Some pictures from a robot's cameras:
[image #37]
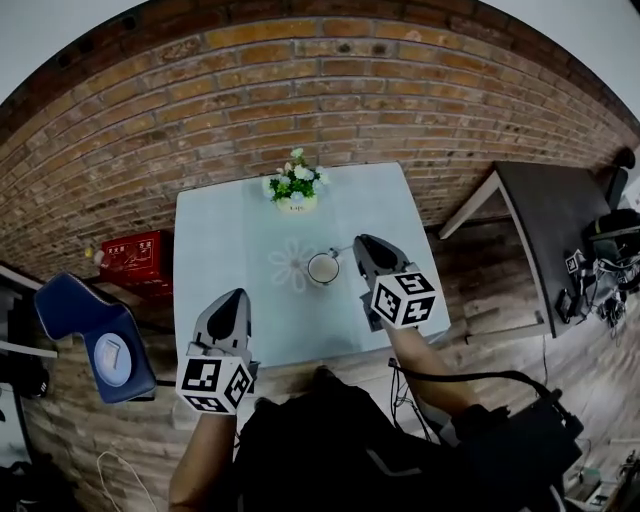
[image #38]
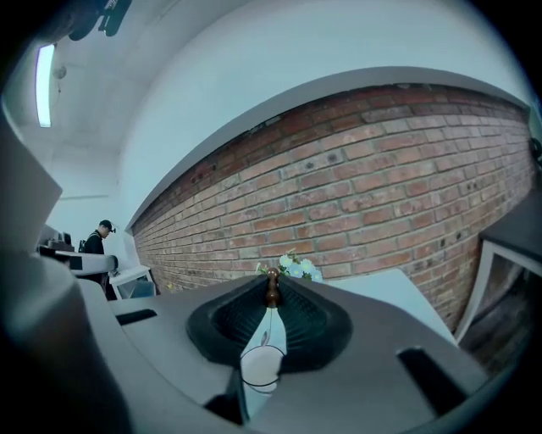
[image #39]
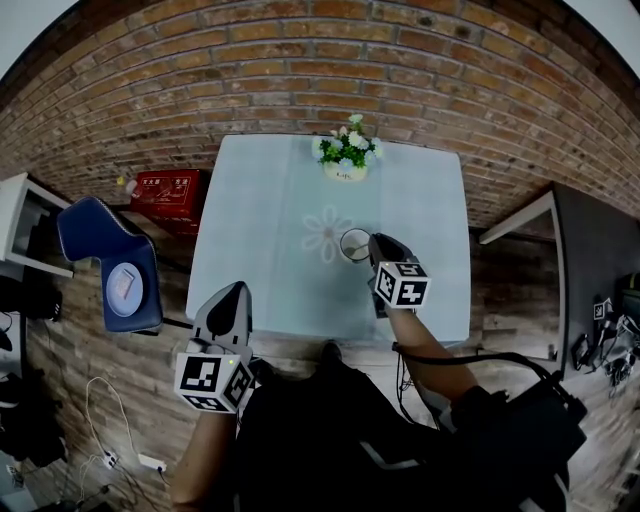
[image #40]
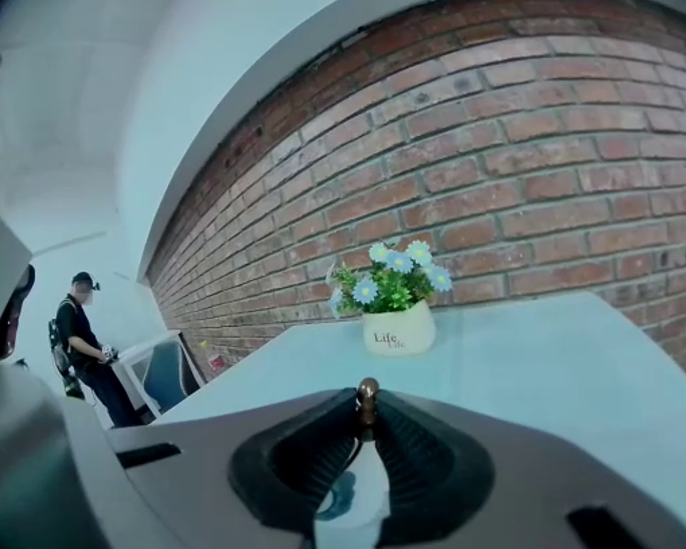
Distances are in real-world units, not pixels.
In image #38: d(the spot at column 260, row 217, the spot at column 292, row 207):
14.3 cm
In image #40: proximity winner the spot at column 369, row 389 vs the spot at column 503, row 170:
the spot at column 369, row 389
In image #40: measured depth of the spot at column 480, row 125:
28.2 cm
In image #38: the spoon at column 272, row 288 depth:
9.7 cm
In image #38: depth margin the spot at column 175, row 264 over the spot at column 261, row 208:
36.9 cm
